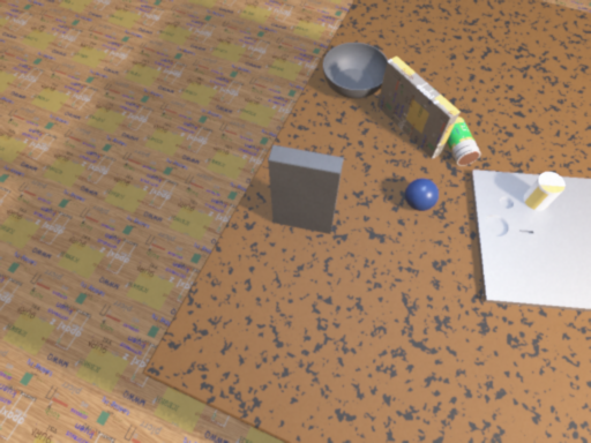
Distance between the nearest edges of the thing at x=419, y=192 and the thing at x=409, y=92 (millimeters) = 56
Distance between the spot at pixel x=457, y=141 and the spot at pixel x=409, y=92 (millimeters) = 95
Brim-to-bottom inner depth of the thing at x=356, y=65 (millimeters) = 34
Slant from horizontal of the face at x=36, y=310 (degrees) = 0
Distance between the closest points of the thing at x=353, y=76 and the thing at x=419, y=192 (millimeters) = 158
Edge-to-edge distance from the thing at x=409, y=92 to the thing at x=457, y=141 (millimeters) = 10
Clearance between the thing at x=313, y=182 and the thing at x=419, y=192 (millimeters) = 96
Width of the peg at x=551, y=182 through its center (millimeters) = 31
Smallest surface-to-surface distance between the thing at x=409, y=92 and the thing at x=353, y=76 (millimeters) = 7
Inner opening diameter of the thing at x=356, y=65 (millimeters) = 97
